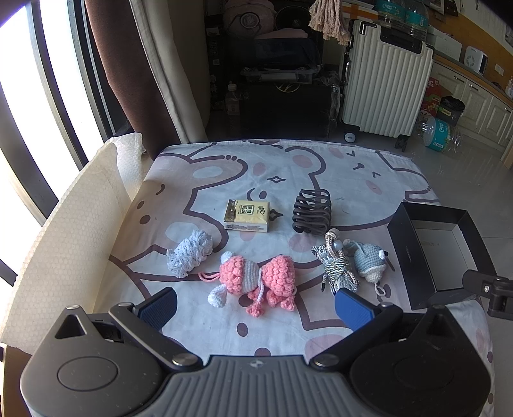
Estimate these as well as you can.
(1) Could you tell me the width of the pale blue yarn scrunchie?
Solution: 0.04 metres
(2) Determine whether the yellow tissue pack is narrower than 0.1 metres.
Solution: Yes
(3) What's the as-the-crow-flies distance from the blue crochet fish at (369,261) to the white foam sheet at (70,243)?
Solution: 0.45 metres
(4) Roughly how long would you say the pale blue yarn scrunchie is?
Solution: 0.08 metres
(5) How far into the scene is the pink crochet toy, counting from the camera?
Solution: 0.32 metres
